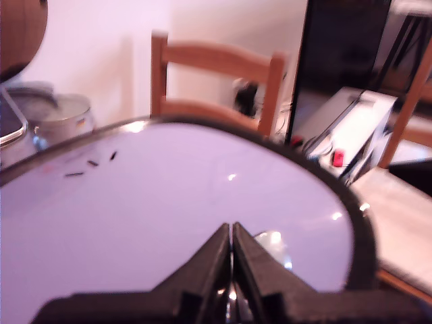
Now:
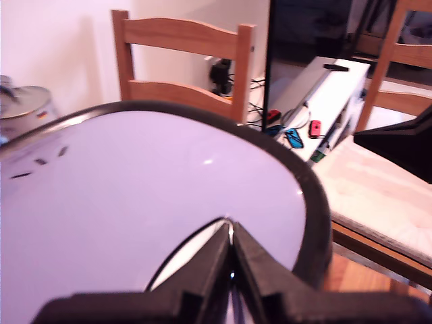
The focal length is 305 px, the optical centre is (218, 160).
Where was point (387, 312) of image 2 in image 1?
on the gripper
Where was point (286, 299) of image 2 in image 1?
on the gripper
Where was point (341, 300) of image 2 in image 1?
on the gripper
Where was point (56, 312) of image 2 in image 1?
on the gripper
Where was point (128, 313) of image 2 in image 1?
on the gripper
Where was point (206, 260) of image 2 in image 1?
on the gripper
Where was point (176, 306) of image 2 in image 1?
on the gripper
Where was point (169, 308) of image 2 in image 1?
on the gripper
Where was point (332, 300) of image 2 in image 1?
on the gripper
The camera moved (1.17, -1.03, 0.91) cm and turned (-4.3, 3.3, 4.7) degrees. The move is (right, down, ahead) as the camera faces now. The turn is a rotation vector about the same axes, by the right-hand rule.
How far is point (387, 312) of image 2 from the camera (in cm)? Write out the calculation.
In image 1: it moves with the camera, so can't triangulate
Estimated depth ≈ 5.2 cm
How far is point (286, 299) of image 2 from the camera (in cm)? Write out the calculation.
In image 1: it moves with the camera, so can't triangulate
Estimated depth ≈ 5.6 cm
